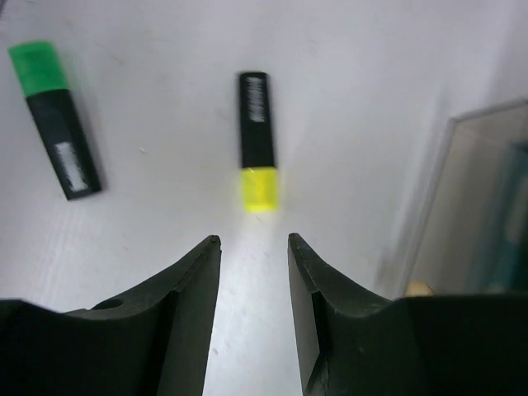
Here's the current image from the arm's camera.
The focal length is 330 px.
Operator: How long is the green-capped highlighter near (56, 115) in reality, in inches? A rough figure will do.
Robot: 4
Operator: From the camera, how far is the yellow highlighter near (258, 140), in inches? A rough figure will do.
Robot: 9
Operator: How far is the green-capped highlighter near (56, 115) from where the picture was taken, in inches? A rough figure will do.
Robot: 8
